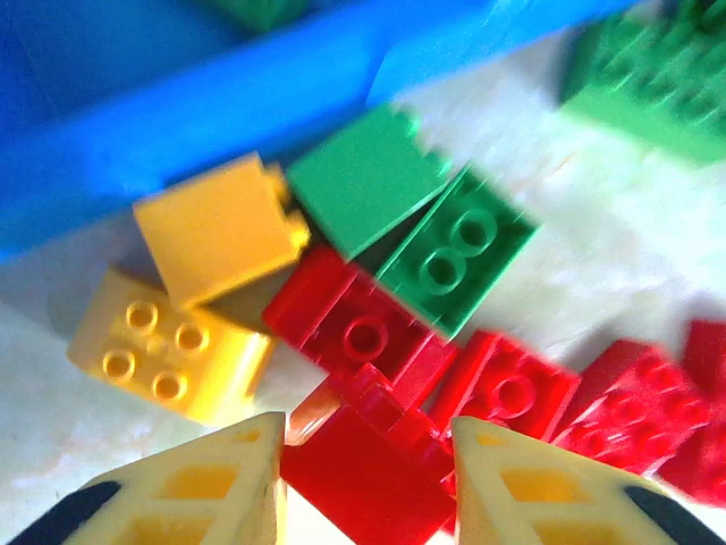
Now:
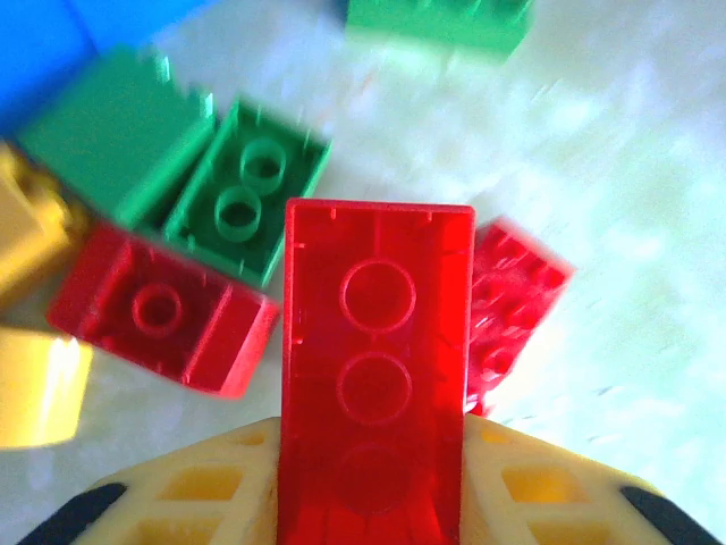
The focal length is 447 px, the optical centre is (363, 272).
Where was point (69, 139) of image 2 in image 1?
[329, 178]
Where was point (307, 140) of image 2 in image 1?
[519, 217]
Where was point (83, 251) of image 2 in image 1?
[301, 269]
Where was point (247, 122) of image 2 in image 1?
[467, 188]
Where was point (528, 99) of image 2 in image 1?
[712, 209]
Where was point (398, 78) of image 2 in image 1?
[595, 164]
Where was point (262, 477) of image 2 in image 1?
on the gripper
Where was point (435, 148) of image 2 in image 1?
[612, 237]
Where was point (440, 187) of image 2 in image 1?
[608, 276]
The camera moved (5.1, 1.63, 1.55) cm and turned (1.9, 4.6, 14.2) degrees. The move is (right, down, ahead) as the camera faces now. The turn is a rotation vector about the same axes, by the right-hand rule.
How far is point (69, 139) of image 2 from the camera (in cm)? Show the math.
Match in image 1: (329, 178)
Lens distortion: small
With the camera's turn undone = (329, 178) rotated by (-1.9, -4.6, -14.2) degrees = (273, 208)
Parallax in x = 273 - 69 = 204 px
Pixels from centre = 273 - 363 = -90 px
Depth = (focal length × move right - pixels from centre × move ahead) / parallax = (447 × 5.1 - (-90) × 1.55) / 204 = (2279.7 - (-139.5)) / 204 = 2419.2 / 204 = 11.9 cm
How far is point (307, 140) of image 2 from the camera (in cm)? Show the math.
Match in image 1: (519, 217)
Lens distortion: small
With the camera's turn undone = (519, 217) rotated by (-1.9, -4.6, -14.2) degrees = (464, 202)
Parallax in x = 464 - 307 = 157 px
Pixels from centre = 464 - 363 = 101 px
Depth = (focal length × move right - pixels from centre × move ahead) / parallax = (447 × 5.1 - 101 × 1.55) / 157 = (2279.7 - 156.55) / 157 = 2123.15 / 157 = 13.5 cm
